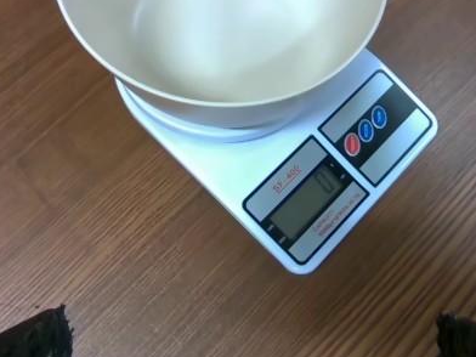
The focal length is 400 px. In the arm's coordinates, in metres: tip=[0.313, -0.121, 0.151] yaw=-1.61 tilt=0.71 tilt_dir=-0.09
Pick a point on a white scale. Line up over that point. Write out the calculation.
White scale: at (299, 174)
Spot straight below the gripper: (251, 309)
Error right in the image ≈ 0.030 m
Error up in the image ≈ 0.085 m
Image right, in the arm's axes = (cos(yaw), sin(yaw)) = (cos(-1.61), sin(-1.61)) = (-0.039, -0.999)
Image up, in the arm's axes = (-sin(yaw), cos(yaw)) = (0.999, -0.039)
Move = error right · image right + error up · image up = 0.030 · (-0.039, -0.999) + 0.085 · (0.999, -0.039) = (0.084, -0.033) m
Goal = tip + move = (0.313, -0.121) + (0.084, -0.033) = (0.397, -0.154) m
Length of the move = √(0.084² + (-0.033)²) = 0.090 m
Lined up to begin with (within 0.02 m)? 0.090 ≥ 0.02, so no
